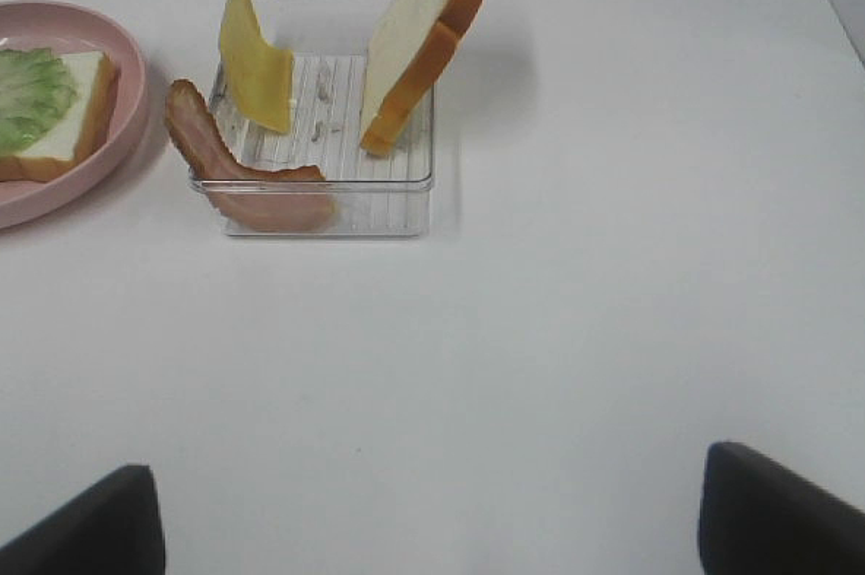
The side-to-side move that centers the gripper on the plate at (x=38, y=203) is twenty-one centimetres left.
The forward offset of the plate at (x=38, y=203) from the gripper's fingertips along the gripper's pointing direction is thirty-two centimetres.
